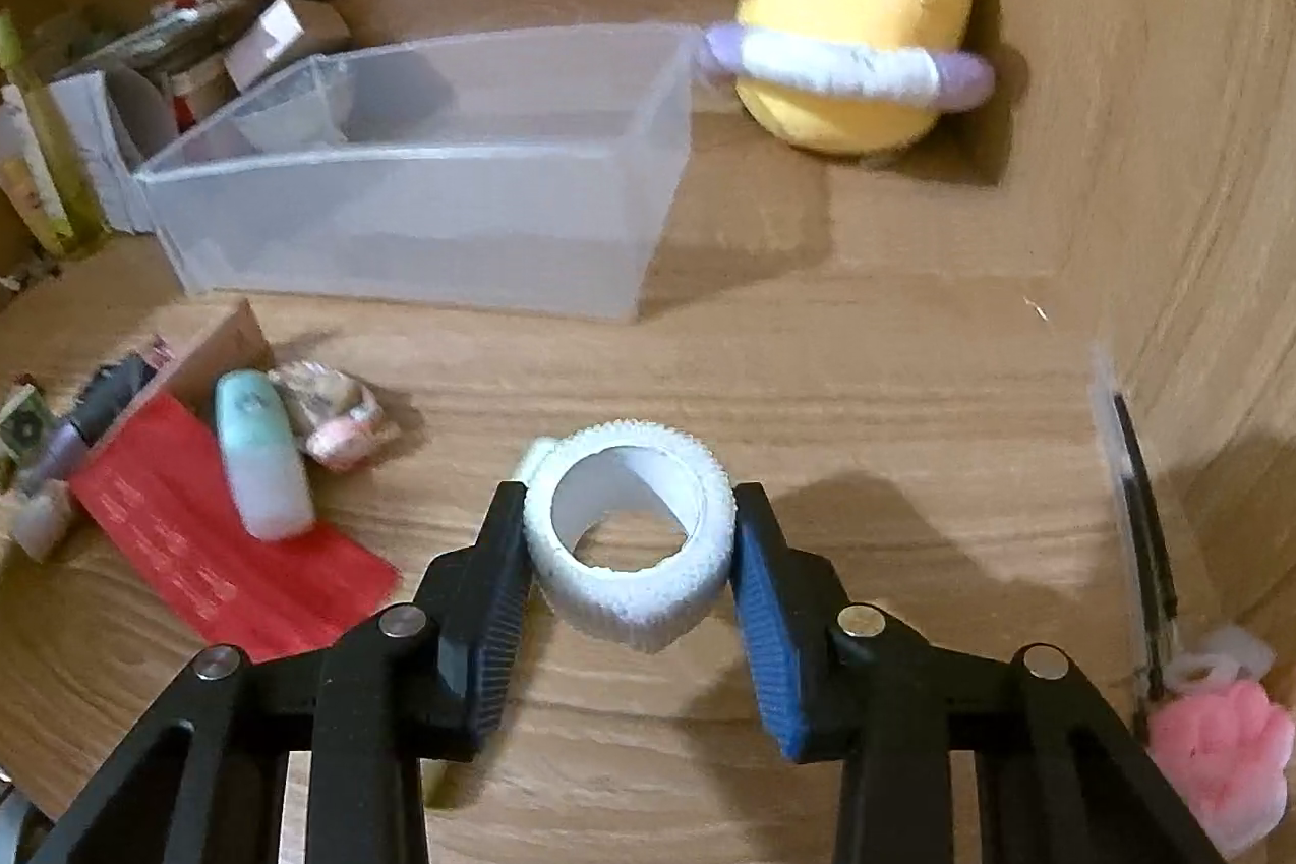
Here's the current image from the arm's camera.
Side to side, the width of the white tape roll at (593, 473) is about 3.5 centimeters.
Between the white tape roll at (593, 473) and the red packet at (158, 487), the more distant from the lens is the red packet.
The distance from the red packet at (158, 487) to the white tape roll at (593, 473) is 15.4 centimeters.
